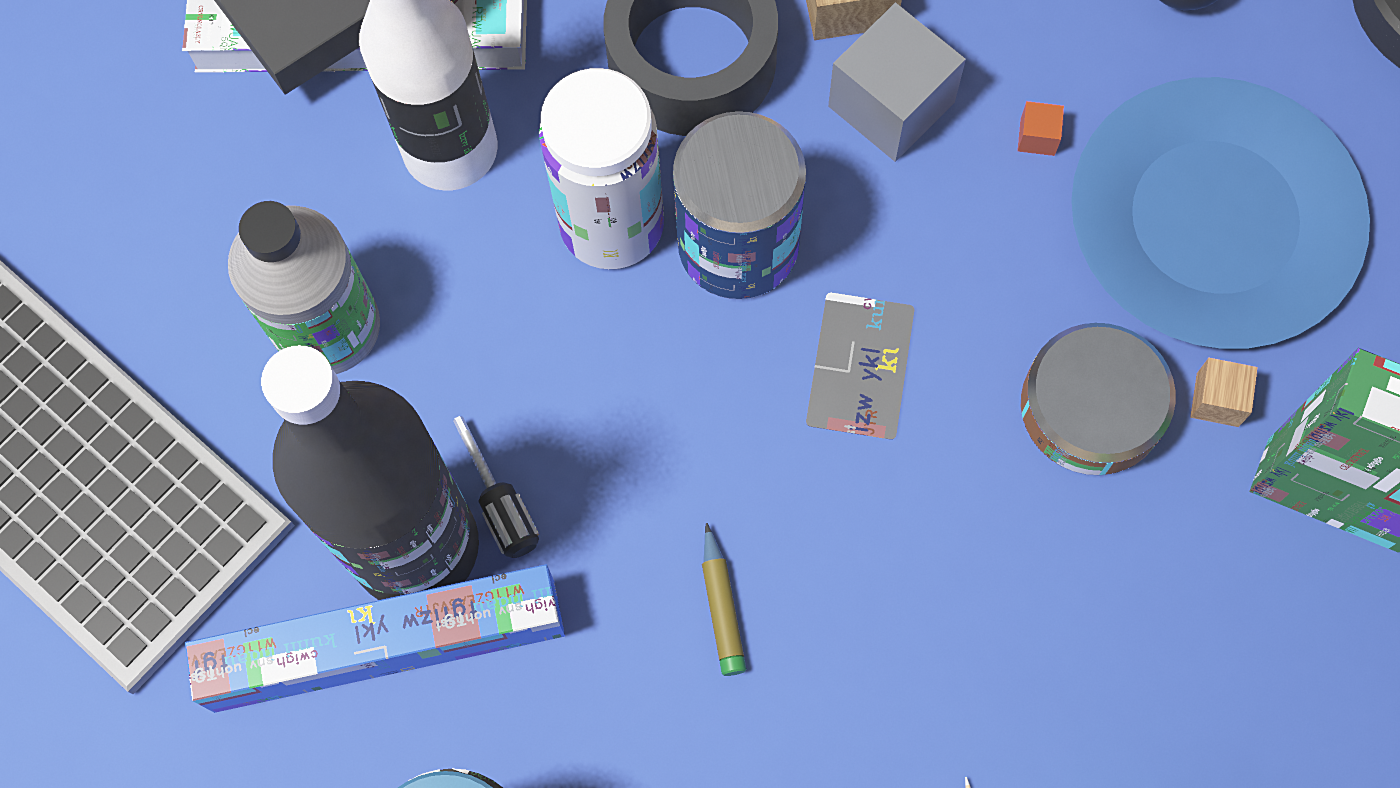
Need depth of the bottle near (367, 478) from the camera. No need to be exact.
0.84 m
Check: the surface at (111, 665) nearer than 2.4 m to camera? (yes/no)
Yes
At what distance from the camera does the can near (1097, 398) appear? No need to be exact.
1.04 m
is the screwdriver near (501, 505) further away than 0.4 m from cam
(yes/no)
Yes
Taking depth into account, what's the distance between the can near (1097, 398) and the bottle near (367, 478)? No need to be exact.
0.43 m
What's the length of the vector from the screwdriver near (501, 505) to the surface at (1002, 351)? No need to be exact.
0.31 m
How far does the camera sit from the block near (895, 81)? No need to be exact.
1.08 m
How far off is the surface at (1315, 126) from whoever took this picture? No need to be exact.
1.11 m
